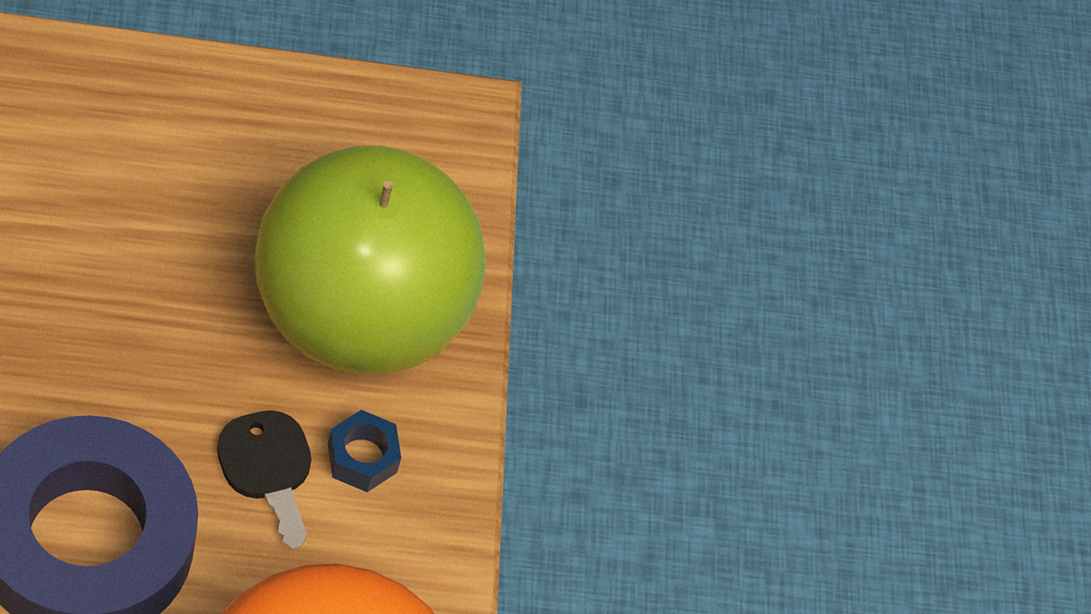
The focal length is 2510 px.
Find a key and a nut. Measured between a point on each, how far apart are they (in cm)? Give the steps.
Key: pixel (268, 466), depth ~ 72.7 cm
Nut: pixel (370, 432), depth ~ 73.6 cm
Gap across the image ~ 3.0 cm
Depth gap = 73.6 - 72.7 = 0.9 cm
Straight-line distance = sqrt(gap across the image**2 + depth gap**2) = sqrt(3.0**2 + 0.9**2) = 3.1 cm
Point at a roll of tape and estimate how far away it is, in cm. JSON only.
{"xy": [117, 474], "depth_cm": 70.4}
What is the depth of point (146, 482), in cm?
70.0
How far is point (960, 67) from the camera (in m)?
1.993
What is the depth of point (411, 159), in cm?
72.5
